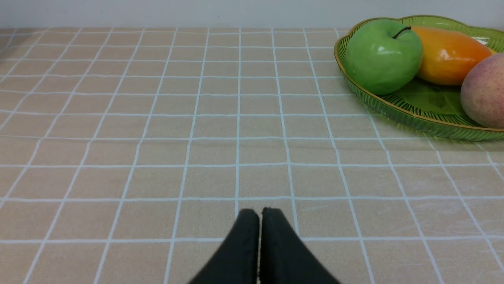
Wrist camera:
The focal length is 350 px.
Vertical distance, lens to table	22.6 cm
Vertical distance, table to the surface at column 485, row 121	2.0 cm
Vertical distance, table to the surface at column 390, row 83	2.9 cm
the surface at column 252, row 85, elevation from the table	0.0 cm
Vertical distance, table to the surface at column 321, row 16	1.9 cm
